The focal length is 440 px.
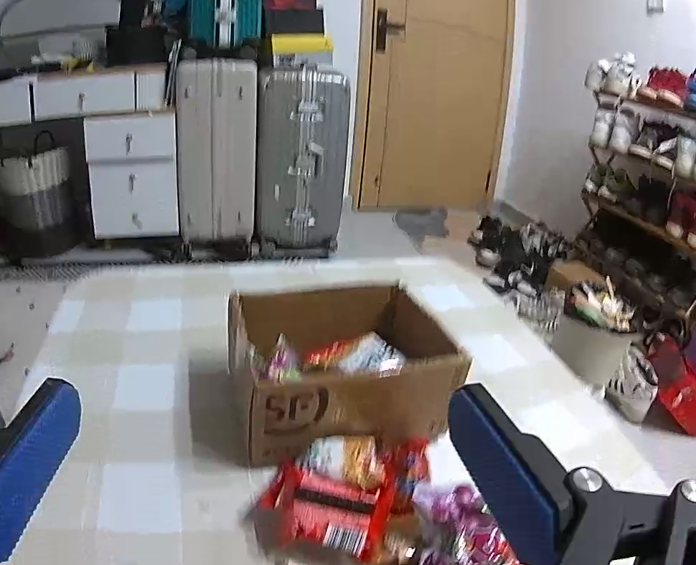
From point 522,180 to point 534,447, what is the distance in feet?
8.552

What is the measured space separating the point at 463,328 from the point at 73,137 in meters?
1.524

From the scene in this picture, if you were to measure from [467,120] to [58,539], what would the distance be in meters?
2.522

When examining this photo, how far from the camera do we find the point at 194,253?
167.2cm

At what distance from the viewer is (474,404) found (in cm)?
8.8

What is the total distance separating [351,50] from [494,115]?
96.7cm

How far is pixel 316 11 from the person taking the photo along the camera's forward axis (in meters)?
1.493

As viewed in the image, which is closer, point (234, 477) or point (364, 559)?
point (364, 559)

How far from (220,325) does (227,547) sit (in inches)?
12.96

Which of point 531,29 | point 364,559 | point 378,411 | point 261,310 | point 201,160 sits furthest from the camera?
point 531,29

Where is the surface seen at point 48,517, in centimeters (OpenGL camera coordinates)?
(-24.9, -21.6, -27.9)

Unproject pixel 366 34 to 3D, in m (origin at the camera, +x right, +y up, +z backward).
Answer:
(0.132, 1.190, -1.900)

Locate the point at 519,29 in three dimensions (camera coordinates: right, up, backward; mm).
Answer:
(1080, 1433, -2136)

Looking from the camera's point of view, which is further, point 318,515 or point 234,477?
point 234,477

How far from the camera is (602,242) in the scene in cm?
169.4

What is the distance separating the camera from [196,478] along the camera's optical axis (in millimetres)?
369

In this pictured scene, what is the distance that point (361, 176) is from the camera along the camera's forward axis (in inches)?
89.03

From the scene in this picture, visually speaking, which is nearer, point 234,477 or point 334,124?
point 234,477

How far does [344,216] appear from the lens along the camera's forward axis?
7.310 feet

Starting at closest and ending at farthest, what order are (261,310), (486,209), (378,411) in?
(378,411)
(261,310)
(486,209)

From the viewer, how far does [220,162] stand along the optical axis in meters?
1.519

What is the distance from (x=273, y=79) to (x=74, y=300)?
1172 millimetres

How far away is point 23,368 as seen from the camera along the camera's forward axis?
94.8cm
